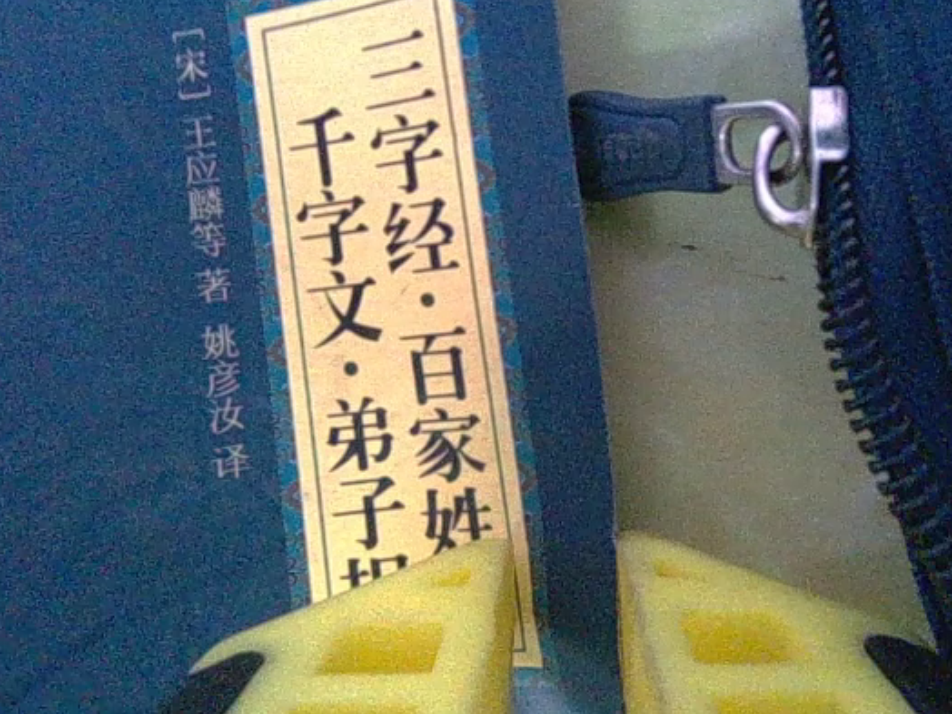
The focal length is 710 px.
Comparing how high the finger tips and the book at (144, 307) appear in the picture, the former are lower.
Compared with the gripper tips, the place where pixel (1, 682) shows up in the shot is lower.
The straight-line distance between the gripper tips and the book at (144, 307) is 6.9 cm.
